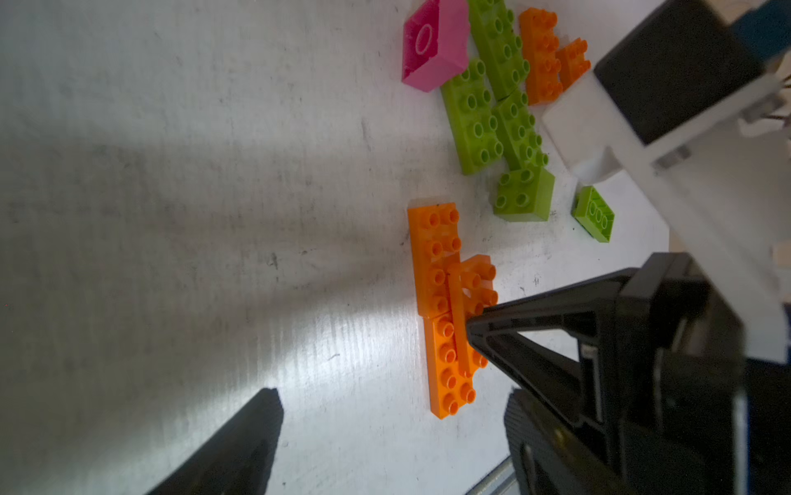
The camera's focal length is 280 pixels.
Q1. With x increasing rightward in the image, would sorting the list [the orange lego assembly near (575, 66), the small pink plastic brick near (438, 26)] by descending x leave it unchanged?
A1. yes

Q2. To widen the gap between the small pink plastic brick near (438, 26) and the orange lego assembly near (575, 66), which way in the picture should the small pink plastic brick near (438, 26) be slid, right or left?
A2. left

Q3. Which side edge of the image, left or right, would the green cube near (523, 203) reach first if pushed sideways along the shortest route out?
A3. right

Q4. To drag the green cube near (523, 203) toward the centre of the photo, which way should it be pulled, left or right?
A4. left

